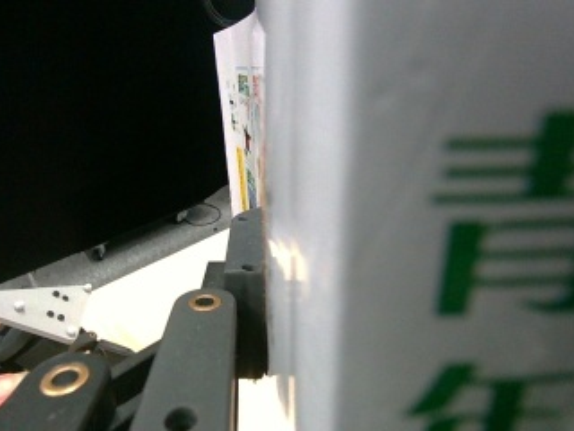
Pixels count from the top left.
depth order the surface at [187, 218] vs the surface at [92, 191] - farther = surface at [187, 218]
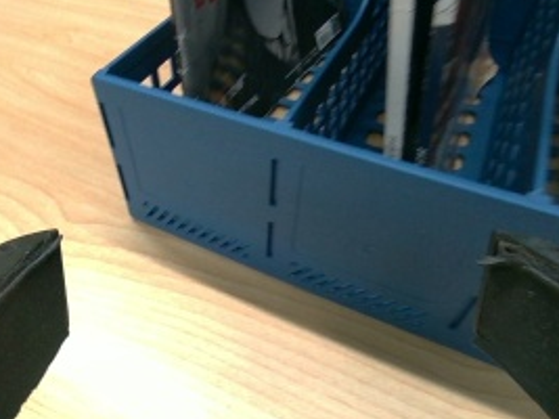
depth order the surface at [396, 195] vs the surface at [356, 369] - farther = surface at [356, 369]
